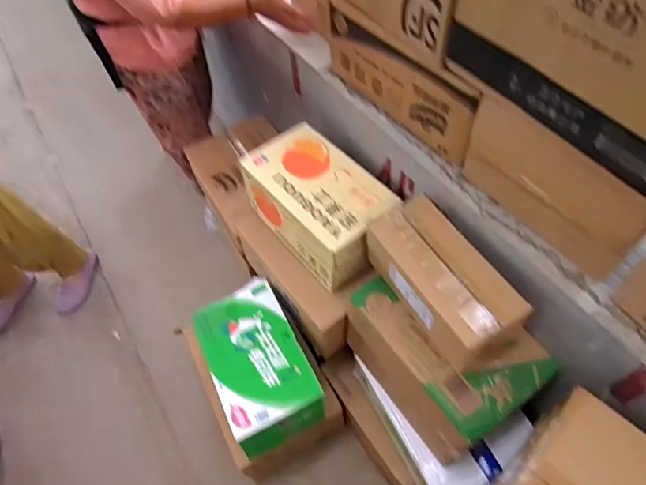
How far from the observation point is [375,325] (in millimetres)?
911

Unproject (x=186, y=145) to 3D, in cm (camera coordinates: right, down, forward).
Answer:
(-46.9, -33.3, 155.4)

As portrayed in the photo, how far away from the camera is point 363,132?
1.068 metres

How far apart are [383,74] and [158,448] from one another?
1242mm

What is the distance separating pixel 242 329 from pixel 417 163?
1.876 ft

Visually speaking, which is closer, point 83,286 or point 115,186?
point 83,286

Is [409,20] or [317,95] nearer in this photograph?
[409,20]

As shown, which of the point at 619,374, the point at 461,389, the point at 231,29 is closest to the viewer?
the point at 619,374

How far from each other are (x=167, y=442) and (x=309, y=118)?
1058mm

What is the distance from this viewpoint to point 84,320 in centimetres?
161.5

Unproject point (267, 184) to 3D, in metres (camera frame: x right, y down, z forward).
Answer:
(-0.126, -0.131, 1.022)

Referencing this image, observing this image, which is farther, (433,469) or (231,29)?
(231,29)

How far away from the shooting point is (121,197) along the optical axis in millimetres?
2066

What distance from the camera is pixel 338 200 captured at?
1000mm

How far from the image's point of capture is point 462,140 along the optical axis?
2.738ft

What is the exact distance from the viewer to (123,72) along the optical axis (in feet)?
4.156

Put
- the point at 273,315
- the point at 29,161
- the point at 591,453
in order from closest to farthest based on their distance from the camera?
the point at 591,453 < the point at 273,315 < the point at 29,161

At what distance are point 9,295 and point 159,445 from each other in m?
0.769

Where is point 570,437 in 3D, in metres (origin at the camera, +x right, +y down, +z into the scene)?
(0.356, 0.280, 0.650)

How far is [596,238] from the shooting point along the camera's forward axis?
676 millimetres

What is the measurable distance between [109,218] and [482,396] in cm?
177.5

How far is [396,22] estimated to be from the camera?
2.611 feet

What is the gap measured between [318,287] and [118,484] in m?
0.884
